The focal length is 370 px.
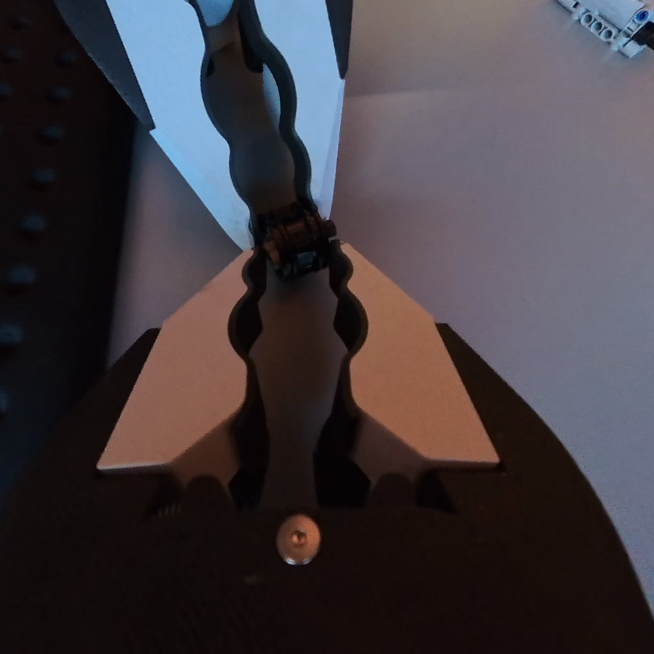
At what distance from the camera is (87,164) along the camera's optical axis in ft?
0.456

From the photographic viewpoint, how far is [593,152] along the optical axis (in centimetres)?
20.2

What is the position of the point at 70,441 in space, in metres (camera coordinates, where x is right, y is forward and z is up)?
(-0.047, 0.067, -0.020)

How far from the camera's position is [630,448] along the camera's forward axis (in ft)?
0.542

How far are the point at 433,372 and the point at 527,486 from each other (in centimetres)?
2.6

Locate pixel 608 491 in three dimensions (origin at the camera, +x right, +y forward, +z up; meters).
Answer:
(0.108, 0.160, -0.062)

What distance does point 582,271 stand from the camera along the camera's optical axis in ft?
0.600

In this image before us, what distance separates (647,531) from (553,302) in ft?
0.299

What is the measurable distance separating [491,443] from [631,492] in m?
0.133

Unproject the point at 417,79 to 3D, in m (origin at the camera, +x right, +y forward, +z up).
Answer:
(0.051, 0.198, 0.142)

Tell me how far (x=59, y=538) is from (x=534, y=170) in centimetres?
23.3

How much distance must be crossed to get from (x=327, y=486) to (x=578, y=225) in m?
0.173

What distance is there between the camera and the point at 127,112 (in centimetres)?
15.9

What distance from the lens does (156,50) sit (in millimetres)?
104

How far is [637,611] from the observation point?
5.5 centimetres

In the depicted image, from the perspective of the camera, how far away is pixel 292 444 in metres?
0.146

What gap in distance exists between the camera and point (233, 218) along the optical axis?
13.8 centimetres

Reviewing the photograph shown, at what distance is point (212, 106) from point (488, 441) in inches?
7.55
